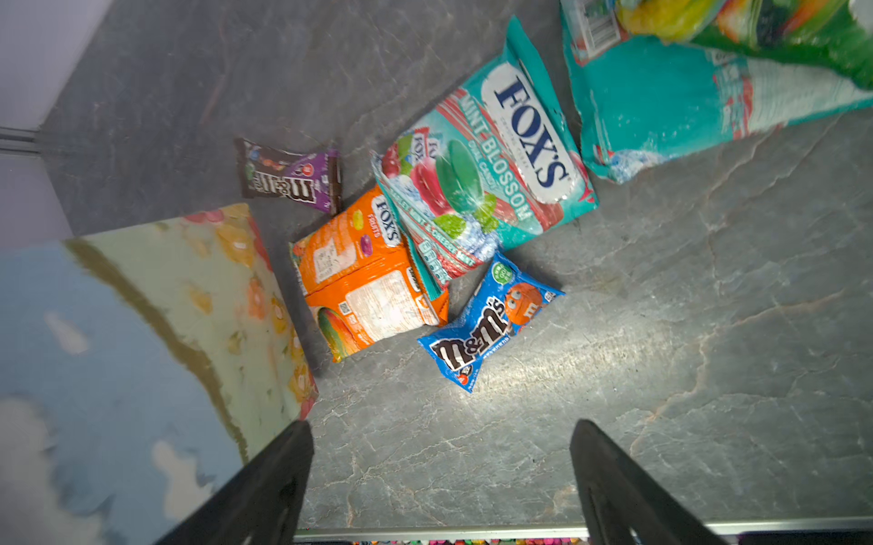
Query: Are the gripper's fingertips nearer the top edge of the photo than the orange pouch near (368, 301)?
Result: no
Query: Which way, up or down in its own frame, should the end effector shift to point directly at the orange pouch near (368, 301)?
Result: down
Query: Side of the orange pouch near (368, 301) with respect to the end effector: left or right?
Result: left
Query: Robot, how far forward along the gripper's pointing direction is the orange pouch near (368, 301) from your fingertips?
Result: 172mm
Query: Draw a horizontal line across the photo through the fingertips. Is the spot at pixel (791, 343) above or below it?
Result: above
